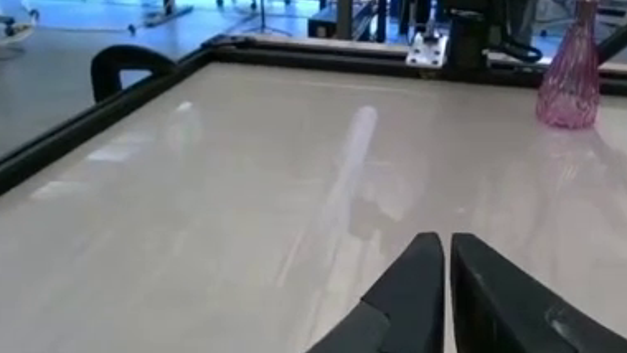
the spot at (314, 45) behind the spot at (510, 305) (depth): 743 millimetres
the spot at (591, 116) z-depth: 560 millimetres
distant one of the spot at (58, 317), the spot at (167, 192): The spot at (167, 192)
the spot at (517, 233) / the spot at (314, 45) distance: 509 millimetres
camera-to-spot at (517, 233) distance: 392 millimetres
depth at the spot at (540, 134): 552 millimetres
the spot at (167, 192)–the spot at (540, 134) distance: 380 millimetres
